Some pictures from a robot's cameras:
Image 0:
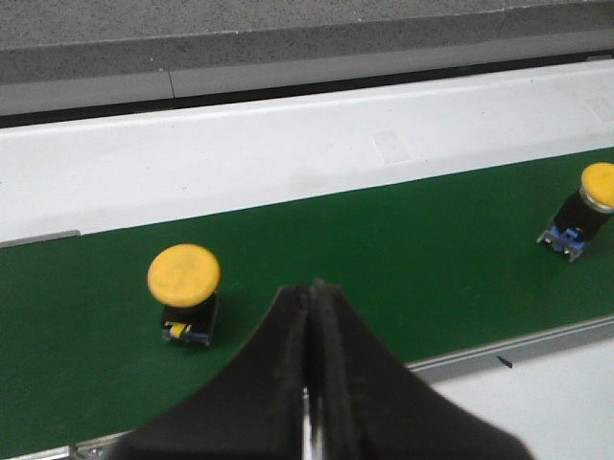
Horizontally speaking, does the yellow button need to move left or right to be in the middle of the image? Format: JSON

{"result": "right"}

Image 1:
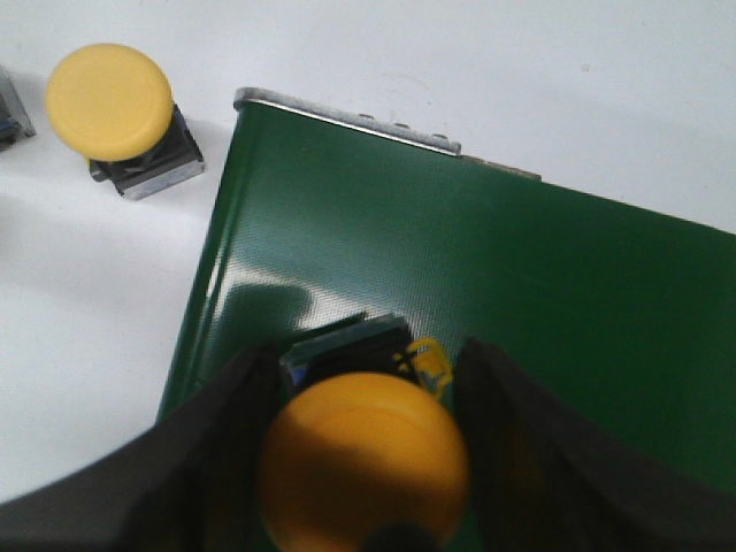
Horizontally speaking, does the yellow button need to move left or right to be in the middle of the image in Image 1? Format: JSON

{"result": "right"}

